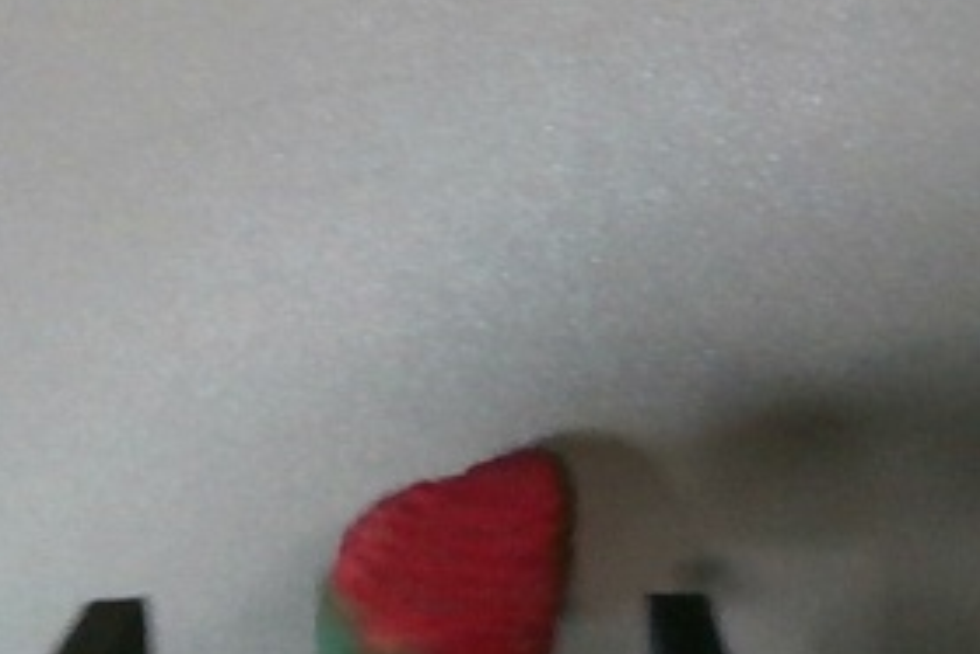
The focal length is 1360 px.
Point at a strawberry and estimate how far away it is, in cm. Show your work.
Pixel: (446, 589)
Endpoints: (320, 594), (565, 594)
Apparent size = 565 − 320 = 245 px
True size ≈ 2.9 cm
Distance from the camera = focal length × true size ÷ apparent size = 1360 × 2.9 ÷ 245 = 16.1 cm
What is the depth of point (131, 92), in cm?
21.3
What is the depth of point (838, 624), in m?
0.159
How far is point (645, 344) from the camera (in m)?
0.168
